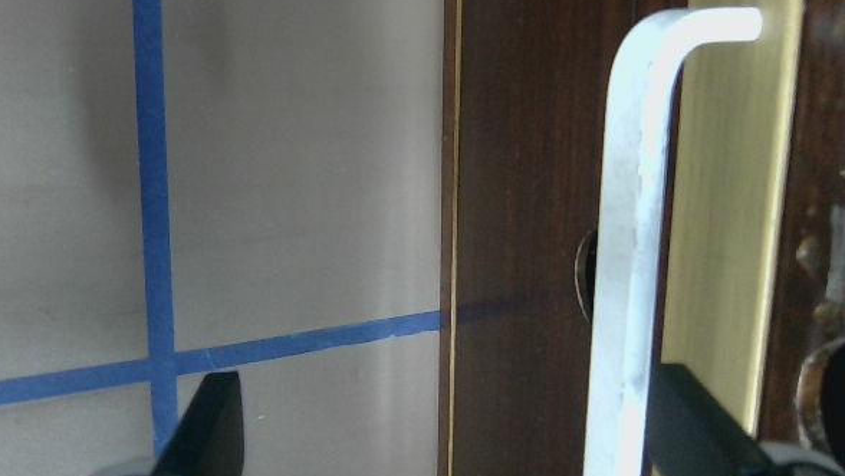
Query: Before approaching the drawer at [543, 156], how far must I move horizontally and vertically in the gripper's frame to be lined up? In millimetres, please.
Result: 42 right / 44 up
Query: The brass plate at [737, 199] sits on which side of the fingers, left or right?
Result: right
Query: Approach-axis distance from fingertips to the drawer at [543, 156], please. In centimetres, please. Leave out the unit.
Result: 8.2
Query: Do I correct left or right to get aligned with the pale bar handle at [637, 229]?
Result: right
